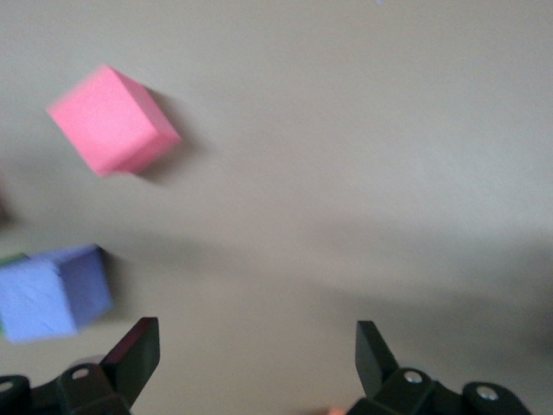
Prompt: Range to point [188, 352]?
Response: ~33.8 cm

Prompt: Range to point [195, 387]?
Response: ~34.2 cm

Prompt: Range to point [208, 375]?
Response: ~34.0 cm

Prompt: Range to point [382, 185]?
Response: ~31.4 cm

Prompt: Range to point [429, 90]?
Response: ~30.3 cm

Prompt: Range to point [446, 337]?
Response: ~33.1 cm

